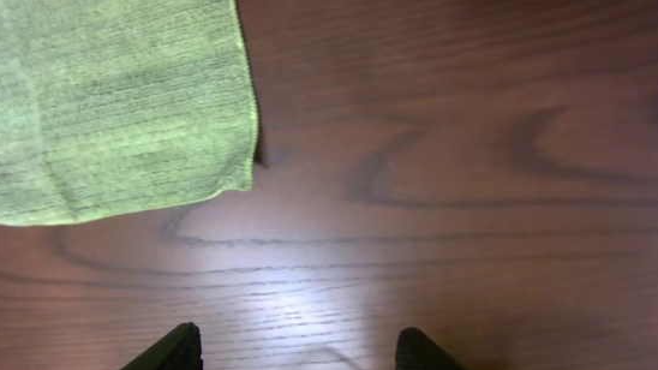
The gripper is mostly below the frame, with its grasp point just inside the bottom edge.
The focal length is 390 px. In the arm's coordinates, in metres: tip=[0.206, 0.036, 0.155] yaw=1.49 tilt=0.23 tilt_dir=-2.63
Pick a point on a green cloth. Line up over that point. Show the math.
Green cloth: at (89, 118)
Going straight down, the gripper lands at: (332, 206)
Error right in the image ≈ -0.165 m
Error up in the image ≈ 0.056 m
Image right, in the arm's axes = (cos(yaw), sin(yaw)) = (cos(1.49), sin(1.49)) = (0.081, 0.997)
Image up, in the arm's axes = (-sin(yaw), cos(yaw)) = (-0.997, 0.081)
Move = error right * image right + error up * image up = -0.165 * (0.081, 0.997) + 0.056 * (-0.997, 0.081) = (-0.069, -0.160) m
New position = tip + move = (0.206, 0.036) + (-0.069, -0.160) = (0.137, -0.124) m
Distance to move = sqrt((-0.069)^2 + (-0.160)^2) = 0.174 m
Lined up already (within 0.02 m)? 0.174 >= 0.02, so no
